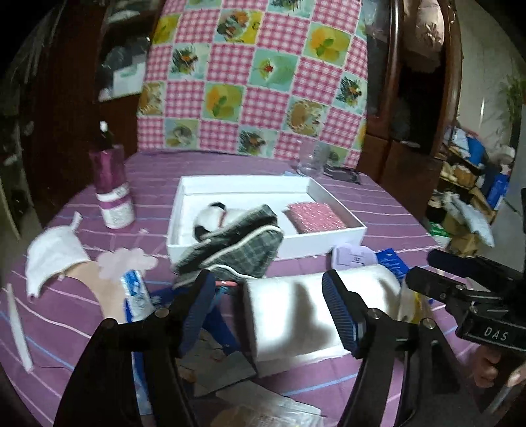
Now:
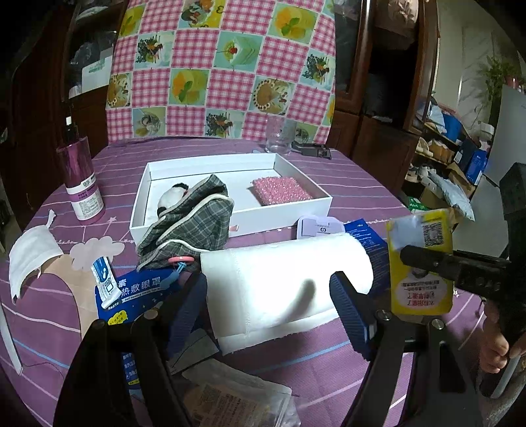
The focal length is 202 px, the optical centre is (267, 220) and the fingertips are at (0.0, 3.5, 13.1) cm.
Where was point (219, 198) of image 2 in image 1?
[272, 229]
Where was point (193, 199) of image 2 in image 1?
[241, 226]
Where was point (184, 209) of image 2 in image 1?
[230, 234]
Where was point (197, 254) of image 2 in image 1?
[241, 280]
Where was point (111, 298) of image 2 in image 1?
[143, 314]
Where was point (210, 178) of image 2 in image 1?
[262, 208]
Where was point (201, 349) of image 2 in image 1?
[238, 372]
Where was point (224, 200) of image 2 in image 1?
[276, 231]
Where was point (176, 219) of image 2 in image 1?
[222, 244]
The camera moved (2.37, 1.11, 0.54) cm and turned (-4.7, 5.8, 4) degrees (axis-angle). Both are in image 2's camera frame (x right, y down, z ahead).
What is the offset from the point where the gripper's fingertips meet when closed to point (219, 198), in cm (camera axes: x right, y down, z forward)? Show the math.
In image 1: (272, 229)
Lens distortion: small
With the camera's turn undone = (272, 229) rotated by (4.7, -5.8, -4) degrees = (252, 213)
Shift in x = 252 - 219 = 33 px
Pixels from centre = 252 - 267 = -15 px
Depth = (focal length × move right - pixels from centre × move ahead) / shift = (202 × 2.37 - (-15) × 0.54) / 33 = (478.74 - (-8.1)) / 33 = 486.84 / 33 = 14.8 cm
Right of the camera = (x - centre x) × depth / focal length = (219 - 267) × 14.8 / 202 = -3.5 cm
Down from the camera = (y - centre y) × depth / focal length = (198 - 220) × 14.8 / 202 = -1.6 cm
From the fingertips = (right, down, depth) - fingertips = (-3.5, -1.6, 14.8) - (0.0, 3.5, 13.1) = (-3.5, -5.1, 1.7) cm
Between the fingers? no
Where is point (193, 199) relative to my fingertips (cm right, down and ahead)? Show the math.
In image 1: (241, 226)
Lens distortion: too large to triangulate
Depth by eye ≈ 16.0 cm
Right of the camera ≈ -6.2 cm
Down from the camera ≈ -1.8 cm
From the fingertips = (right, down, depth) - fingertips = (-6.2, -1.8, 16.0) - (0.0, 3.5, 13.1) = (-6.2, -5.3, 2.9) cm
Between the fingers? no
